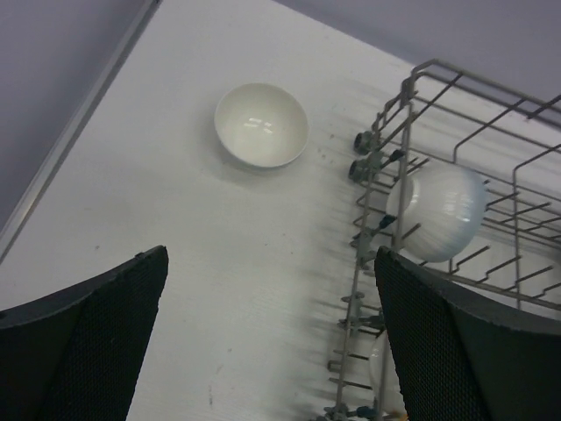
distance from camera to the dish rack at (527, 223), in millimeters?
547 mm.

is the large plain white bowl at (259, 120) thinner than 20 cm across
Yep.

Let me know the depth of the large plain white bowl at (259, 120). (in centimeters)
48.3 cm.

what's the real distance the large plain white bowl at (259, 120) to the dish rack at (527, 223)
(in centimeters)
45.7 cm.

